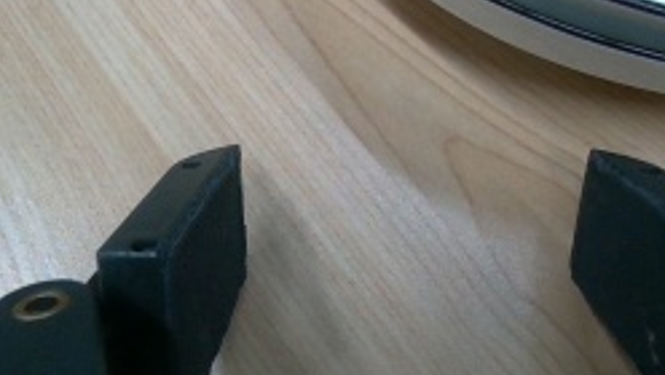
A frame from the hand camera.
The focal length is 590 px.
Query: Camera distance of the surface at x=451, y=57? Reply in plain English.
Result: Approximately 128 mm.
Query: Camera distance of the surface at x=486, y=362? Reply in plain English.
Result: Approximately 98 mm.
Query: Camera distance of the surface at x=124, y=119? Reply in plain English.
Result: Approximately 123 mm.
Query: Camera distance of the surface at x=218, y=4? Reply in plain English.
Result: Approximately 138 mm.
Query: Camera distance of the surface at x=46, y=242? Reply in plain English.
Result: Approximately 111 mm.
